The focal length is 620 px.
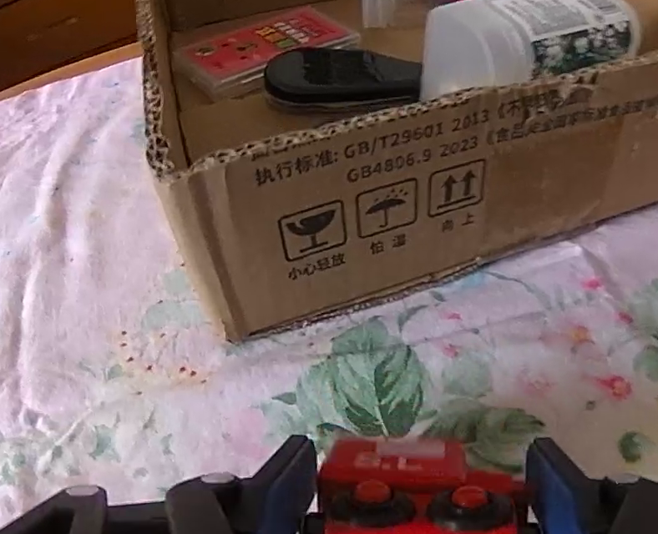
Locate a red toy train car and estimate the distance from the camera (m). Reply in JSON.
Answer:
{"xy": [418, 523], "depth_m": 0.116}

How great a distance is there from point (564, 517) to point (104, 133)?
11.70 inches

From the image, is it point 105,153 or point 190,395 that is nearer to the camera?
point 190,395

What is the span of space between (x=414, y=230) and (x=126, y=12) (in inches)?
39.65

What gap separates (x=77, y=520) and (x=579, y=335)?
17.4 centimetres

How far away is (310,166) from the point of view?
168mm

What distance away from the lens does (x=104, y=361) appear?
215mm

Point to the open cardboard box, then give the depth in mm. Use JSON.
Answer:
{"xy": [514, 210], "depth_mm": 210}

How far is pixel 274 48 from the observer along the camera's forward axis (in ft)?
1.004

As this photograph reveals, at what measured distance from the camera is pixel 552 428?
0.180 m

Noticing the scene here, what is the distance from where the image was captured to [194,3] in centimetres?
35.3

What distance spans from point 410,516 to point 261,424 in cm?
8.4

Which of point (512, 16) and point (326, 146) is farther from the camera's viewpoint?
point (512, 16)

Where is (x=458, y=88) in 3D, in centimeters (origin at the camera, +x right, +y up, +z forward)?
(4.6, 6.7, 22.1)

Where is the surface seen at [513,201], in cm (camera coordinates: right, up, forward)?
(6.3, 2.3, 20.7)

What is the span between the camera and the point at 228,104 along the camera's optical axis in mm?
281

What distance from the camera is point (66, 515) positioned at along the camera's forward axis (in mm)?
86

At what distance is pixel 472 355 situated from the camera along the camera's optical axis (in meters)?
0.200

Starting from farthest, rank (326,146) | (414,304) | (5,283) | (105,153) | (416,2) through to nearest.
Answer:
(416,2)
(105,153)
(5,283)
(414,304)
(326,146)
